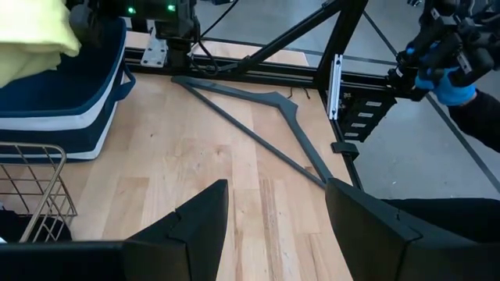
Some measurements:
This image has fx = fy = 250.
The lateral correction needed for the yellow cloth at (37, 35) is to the left.
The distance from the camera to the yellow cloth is 289 mm.
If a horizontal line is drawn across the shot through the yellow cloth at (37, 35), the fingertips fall below it.
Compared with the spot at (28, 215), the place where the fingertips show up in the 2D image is higher.
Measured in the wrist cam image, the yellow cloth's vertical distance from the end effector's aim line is 73 mm up.
